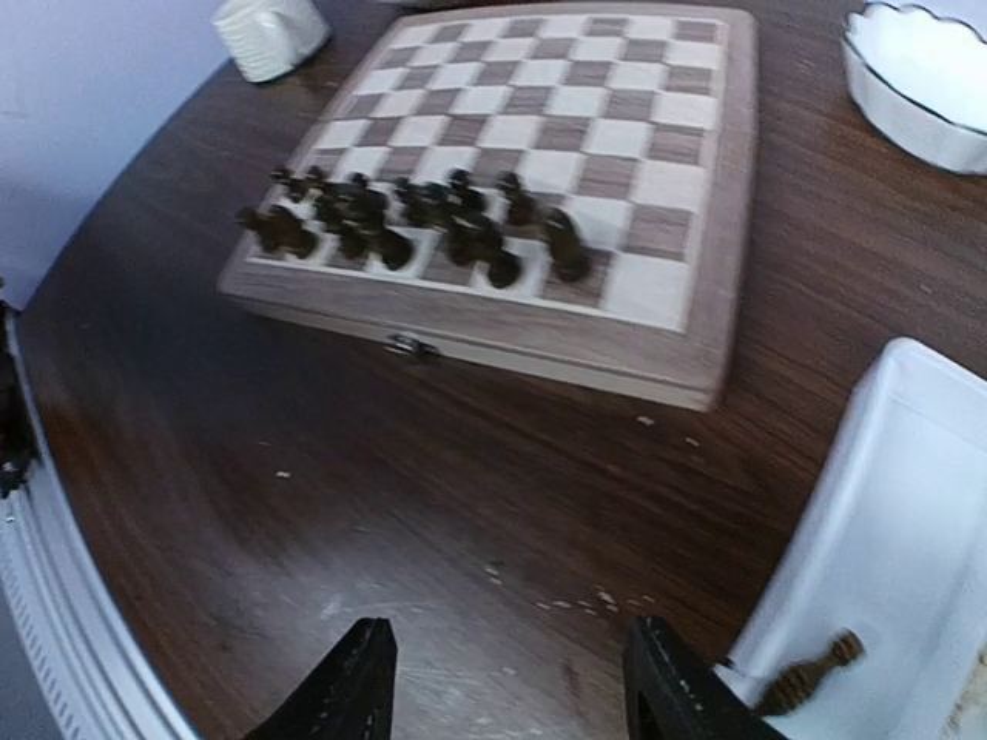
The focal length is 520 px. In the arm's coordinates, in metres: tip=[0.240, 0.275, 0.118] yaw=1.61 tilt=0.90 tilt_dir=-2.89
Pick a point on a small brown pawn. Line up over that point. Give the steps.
Small brown pawn: pixel (571, 258)
Going straight down, the gripper lands at: (582, 625)
Error right in the picture ≈ 0.011 m, ignoring height (the point only appears left of the landing spot because of the viewpoint)
Error up in the picture ≈ 0.141 m
Picture right, in the arm's axes = (cos(yaw), sin(yaw)) = (cos(1.61), sin(1.61)) = (-0.039, 0.999)
Picture up, in the arm's axes = (-sin(yaw), cos(yaw)) = (-0.999, -0.039)
Move = error right * picture right + error up * picture up = 0.011 * (-0.039, 0.999) + 0.141 * (-0.999, -0.039) = (-0.141, 0.005) m
Target = tip + move = (0.240, 0.275) + (-0.141, 0.005) = (0.099, 0.280) m
Distance to move = sqrt((-0.141)^2 + 0.005^2) = 0.141 m
Lined up already (within 0.02 m)? 0.141 >= 0.02, so no
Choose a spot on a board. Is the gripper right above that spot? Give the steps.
Board: pixel (619, 108)
Going straight down, the gripper lands at: (582, 625)
Error right in the picture ≈ 0.046 m
Error up in the picture ≈ 0.251 m
Picture right, in the arm's axes = (cos(yaw), sin(yaw)) = (cos(1.61), sin(1.61)) = (-0.039, 0.999)
Picture up, in the arm's axes = (-sin(yaw), cos(yaw)) = (-0.999, -0.039)
Move = error right * picture right + error up * picture up = 0.046 * (-0.039, 0.999) + 0.251 * (-0.999, -0.039) = (-0.253, 0.036) m
Target = tip + move = (0.240, 0.275) + (-0.253, 0.036) = (-0.013, 0.311) m
Distance to move = sqrt((-0.253)^2 + 0.036^2) = 0.256 m
Lined up (within 0.02 m)? 0.256 >= 0.02, so no
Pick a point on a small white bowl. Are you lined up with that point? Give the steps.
Small white bowl: pixel (919, 107)
Going straight down, the gripper lands at: (582, 625)
Error right in the picture ≈ 0.213 m
Error up in the picture ≈ 0.213 m
Picture right, in the arm's axes = (cos(yaw), sin(yaw)) = (cos(1.61), sin(1.61)) = (-0.039, 0.999)
Picture up, in the arm's axes = (-sin(yaw), cos(yaw)) = (-0.999, -0.039)
Move = error right * picture right + error up * picture up = 0.213 * (-0.039, 0.999) + 0.213 * (-0.999, -0.039) = (-0.221, 0.204) m
Target = tip + move = (0.240, 0.275) + (-0.221, 0.204) = (0.019, 0.479) m
Distance to move = sqrt((-0.221)^2 + 0.204^2) = 0.301 m
Lined up (within 0.02 m)? 0.301 >= 0.02, so no
